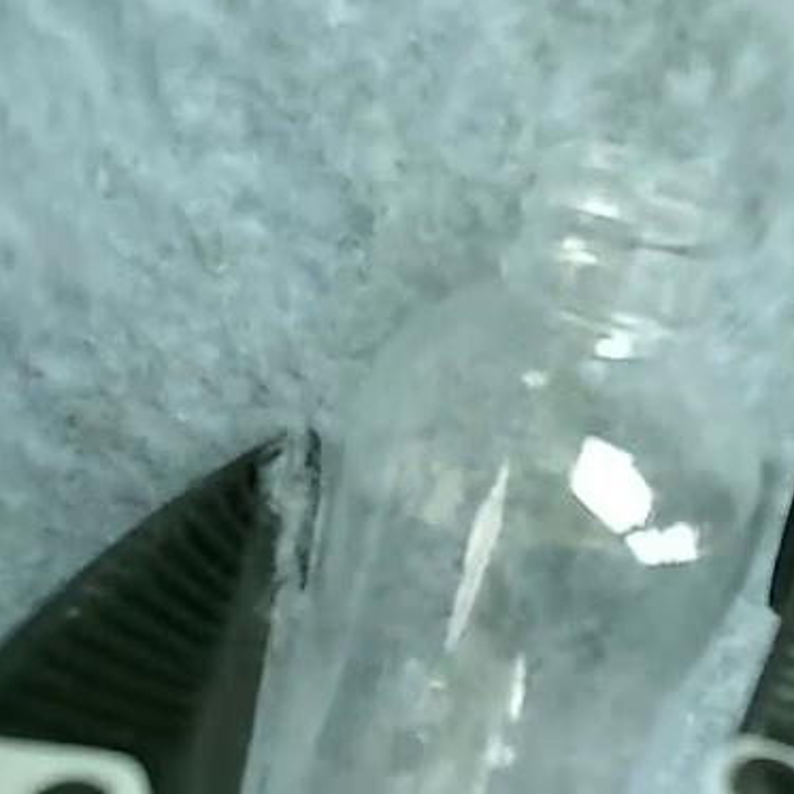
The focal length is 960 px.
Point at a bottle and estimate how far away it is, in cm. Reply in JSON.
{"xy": [546, 497], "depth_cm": 11.1}
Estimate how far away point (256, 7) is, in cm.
9.8
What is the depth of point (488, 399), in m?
0.11
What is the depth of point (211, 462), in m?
0.12
